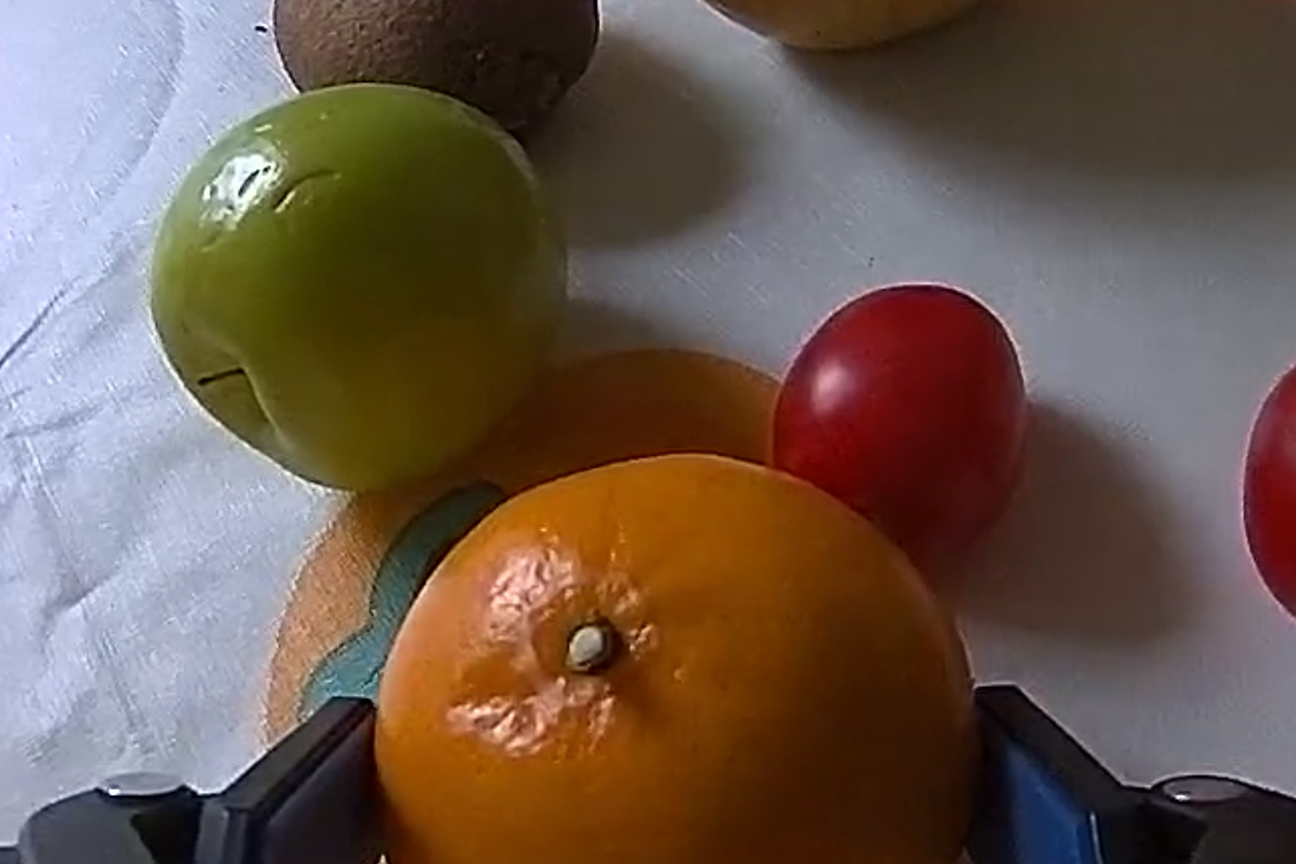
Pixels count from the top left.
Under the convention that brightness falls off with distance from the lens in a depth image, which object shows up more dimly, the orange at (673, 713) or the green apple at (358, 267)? The green apple.
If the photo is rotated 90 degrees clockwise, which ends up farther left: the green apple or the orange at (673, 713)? The orange.
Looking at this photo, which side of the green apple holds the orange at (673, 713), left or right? Right.
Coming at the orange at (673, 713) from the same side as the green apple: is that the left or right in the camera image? Left.
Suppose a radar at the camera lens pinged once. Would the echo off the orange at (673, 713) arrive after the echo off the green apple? No.
